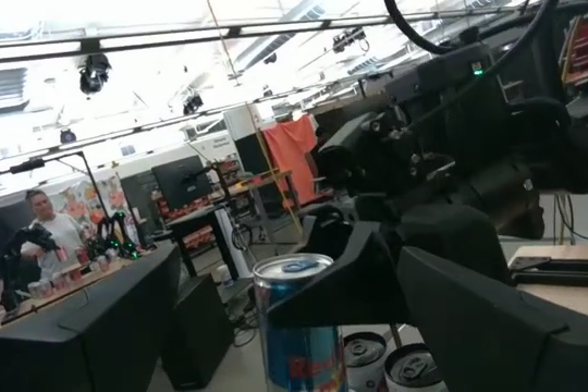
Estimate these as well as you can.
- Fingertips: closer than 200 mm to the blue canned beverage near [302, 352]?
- Yes
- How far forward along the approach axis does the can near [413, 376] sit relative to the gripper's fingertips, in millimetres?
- 118 mm
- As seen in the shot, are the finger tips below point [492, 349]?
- No
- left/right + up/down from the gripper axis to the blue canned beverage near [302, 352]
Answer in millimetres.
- 15 mm to the right; 95 mm down
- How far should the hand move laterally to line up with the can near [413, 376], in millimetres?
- 113 mm to the right
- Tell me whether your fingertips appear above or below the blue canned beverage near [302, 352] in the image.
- Above
